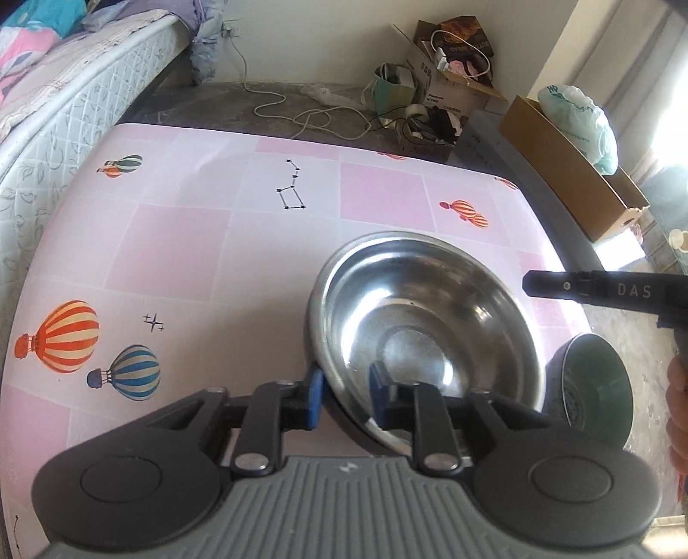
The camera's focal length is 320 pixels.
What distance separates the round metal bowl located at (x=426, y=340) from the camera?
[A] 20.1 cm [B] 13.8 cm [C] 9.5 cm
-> A
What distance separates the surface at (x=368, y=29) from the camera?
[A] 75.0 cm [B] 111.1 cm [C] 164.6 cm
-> B
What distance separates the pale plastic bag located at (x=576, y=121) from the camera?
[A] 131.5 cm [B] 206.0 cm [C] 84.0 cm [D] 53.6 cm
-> D
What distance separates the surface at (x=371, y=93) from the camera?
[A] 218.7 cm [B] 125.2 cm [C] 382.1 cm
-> B
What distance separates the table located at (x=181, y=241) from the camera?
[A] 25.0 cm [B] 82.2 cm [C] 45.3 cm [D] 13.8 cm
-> A
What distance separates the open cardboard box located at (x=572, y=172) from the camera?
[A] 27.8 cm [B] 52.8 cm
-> B
